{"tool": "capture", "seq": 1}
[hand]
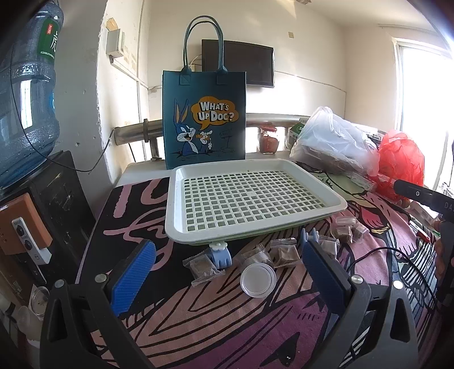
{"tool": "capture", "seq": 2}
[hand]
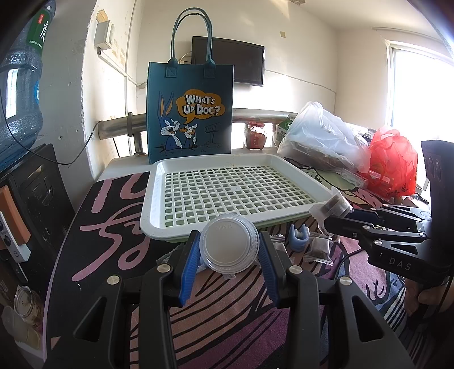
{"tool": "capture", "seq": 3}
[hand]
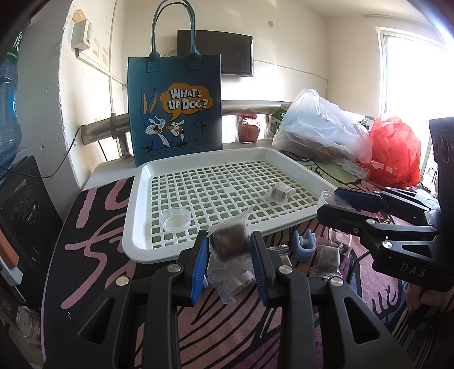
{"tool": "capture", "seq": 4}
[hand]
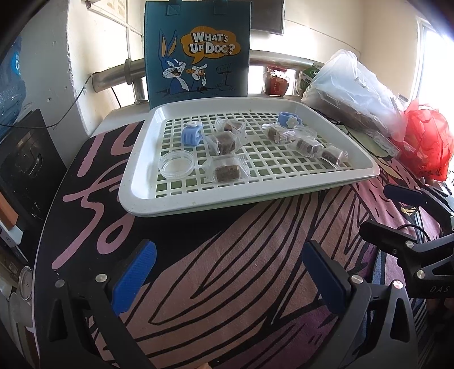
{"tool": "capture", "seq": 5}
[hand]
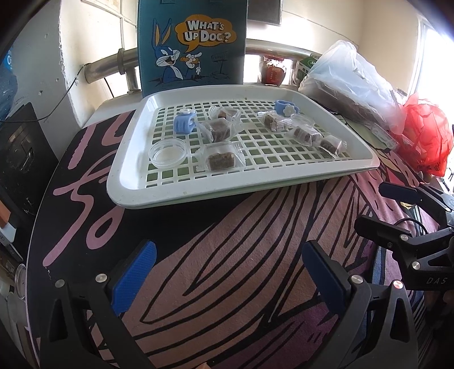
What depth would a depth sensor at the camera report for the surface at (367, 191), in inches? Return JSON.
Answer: {"estimate_in": 6.9}
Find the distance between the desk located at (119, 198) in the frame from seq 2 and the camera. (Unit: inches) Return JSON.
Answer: {"estimate_in": 11.5}
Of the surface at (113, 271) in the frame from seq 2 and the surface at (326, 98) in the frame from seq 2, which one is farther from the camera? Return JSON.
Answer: {"estimate": "surface at (326, 98) in the frame from seq 2"}
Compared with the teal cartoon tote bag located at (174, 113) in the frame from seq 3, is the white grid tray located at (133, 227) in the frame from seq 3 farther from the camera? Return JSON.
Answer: {"estimate": false}
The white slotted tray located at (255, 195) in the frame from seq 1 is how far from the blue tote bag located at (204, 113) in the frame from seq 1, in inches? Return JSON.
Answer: {"estimate_in": 11.9}
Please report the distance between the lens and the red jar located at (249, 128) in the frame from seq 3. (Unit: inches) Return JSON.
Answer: {"estimate_in": 22.0}
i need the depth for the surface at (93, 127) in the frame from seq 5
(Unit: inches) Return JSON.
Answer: {"estimate_in": 9.7}
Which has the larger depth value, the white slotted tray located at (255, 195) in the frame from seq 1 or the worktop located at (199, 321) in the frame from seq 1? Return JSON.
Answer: {"estimate": "white slotted tray"}
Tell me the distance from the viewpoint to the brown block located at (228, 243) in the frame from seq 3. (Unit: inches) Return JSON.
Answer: {"estimate_in": 4.5}
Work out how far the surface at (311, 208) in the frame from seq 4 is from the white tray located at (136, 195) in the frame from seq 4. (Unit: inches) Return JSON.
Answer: {"estimate_in": 6.6}
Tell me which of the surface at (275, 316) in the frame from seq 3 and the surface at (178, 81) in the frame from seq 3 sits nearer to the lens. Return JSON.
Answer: {"estimate": "surface at (275, 316) in the frame from seq 3"}
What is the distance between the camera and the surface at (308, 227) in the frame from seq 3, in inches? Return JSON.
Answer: {"estimate_in": 9.0}
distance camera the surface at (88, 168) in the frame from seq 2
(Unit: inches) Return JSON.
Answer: {"estimate_in": 14.3}
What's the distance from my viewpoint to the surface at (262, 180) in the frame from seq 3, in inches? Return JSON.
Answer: {"estimate_in": 12.9}
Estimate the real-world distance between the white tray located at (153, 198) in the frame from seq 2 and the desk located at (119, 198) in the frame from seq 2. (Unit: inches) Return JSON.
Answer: {"estimate_in": 4.3}
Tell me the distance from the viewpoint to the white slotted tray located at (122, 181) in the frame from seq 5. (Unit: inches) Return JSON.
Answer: {"estimate_in": 4.8}
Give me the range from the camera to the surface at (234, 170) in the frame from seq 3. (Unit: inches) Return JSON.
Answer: {"estimate_in": 14.2}
